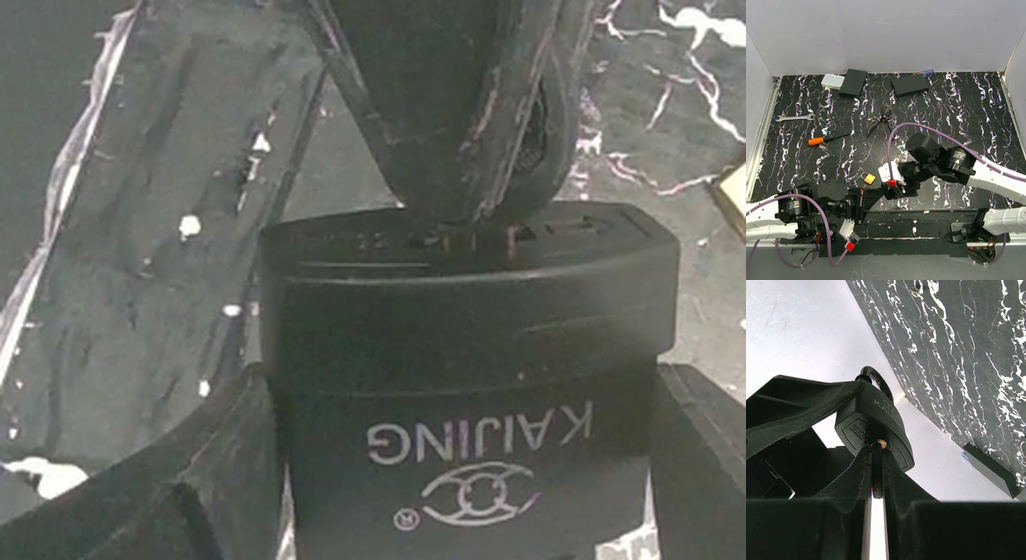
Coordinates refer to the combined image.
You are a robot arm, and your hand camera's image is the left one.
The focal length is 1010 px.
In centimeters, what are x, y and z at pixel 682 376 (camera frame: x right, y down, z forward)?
(4.1, 1.3, 13.0)

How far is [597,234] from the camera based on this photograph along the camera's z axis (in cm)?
13.9

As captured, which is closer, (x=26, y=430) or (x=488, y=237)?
(x=488, y=237)

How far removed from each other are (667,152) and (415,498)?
23.0 centimetres

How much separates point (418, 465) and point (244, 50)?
227 mm

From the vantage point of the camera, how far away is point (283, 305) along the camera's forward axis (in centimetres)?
13.4

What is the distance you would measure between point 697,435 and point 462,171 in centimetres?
4.3

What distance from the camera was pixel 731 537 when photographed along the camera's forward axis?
9.5cm

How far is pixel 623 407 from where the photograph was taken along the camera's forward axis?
0.457ft

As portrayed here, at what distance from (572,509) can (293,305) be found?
0.049m

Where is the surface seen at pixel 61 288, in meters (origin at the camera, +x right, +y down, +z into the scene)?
(-0.097, 0.002, 0.331)

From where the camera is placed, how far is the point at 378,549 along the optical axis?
0.139 meters

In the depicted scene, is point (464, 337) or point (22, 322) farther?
point (22, 322)

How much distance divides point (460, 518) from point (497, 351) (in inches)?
0.97

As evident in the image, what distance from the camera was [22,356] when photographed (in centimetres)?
33.1

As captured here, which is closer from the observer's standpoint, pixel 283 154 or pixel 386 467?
pixel 386 467

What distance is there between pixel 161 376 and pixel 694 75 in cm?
20.3

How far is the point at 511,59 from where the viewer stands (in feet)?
0.375

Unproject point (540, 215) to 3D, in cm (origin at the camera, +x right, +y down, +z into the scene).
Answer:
(2.4, -0.9, 14.2)

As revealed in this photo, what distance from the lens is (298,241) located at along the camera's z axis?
142 mm

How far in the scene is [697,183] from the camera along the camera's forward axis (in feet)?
1.096
